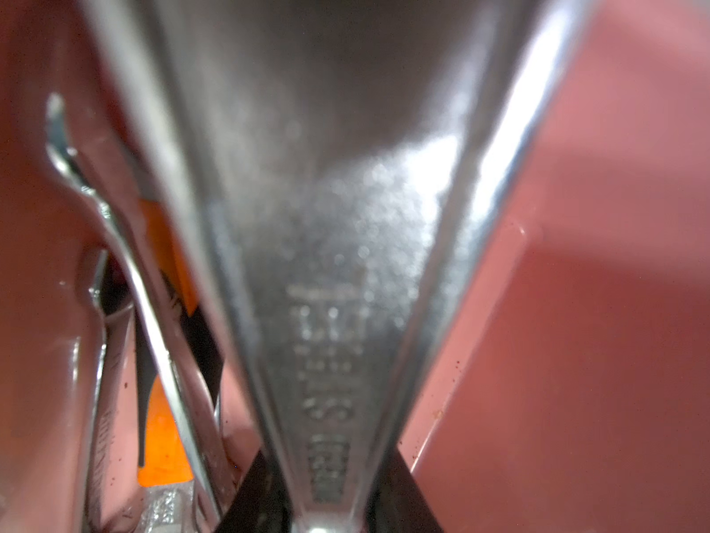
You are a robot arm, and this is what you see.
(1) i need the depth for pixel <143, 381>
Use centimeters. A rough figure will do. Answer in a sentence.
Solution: Relative to the camera, pixel <143, 381> sits at a depth of 11 centimeters.
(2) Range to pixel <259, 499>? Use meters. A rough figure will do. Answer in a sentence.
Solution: Pixel <259, 499> lies at roughly 0.06 meters from the camera.
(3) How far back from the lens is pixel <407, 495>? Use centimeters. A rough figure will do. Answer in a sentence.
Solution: Measured from the camera, pixel <407, 495> is 6 centimeters away.
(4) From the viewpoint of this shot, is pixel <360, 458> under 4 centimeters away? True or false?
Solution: False
